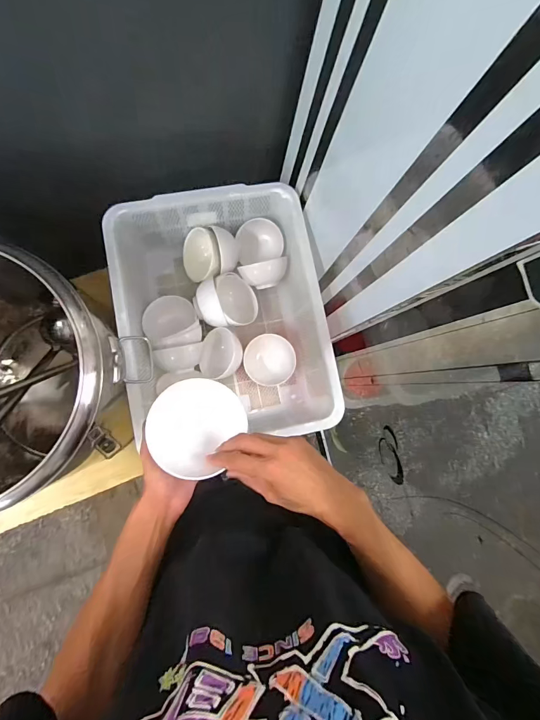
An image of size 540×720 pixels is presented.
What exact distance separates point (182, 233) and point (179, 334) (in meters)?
0.251

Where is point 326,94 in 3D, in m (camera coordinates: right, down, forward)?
(0.088, -0.414, 0.553)

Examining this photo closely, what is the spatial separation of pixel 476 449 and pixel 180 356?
1519mm

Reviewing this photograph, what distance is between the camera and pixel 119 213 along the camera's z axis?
2.485 ft

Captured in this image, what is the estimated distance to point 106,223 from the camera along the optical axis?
74.0cm

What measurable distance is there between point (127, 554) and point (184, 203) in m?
0.681

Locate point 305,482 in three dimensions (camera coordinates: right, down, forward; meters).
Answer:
(0.041, 0.139, 0.403)

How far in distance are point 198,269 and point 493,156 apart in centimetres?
68.3

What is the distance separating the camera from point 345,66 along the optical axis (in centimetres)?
48.3

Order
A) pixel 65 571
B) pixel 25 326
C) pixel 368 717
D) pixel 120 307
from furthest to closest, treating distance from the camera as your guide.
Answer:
pixel 65 571
pixel 25 326
pixel 120 307
pixel 368 717

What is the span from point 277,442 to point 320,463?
0.056 m

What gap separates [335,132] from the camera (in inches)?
21.93

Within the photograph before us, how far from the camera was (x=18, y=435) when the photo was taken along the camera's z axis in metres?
1.021

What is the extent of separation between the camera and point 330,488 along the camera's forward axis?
406 mm

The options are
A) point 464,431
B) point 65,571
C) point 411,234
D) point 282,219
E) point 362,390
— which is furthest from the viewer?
point 464,431

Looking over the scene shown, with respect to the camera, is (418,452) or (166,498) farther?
(418,452)

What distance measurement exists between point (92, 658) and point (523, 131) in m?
0.631

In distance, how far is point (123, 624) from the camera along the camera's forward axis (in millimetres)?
395

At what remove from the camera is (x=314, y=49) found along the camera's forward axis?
1.787 ft

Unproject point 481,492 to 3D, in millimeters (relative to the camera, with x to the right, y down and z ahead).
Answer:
(989, 619, 1659)

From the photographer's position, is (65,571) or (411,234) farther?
(65,571)

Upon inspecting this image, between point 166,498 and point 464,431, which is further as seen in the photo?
point 464,431

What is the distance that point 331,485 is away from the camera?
0.408 metres
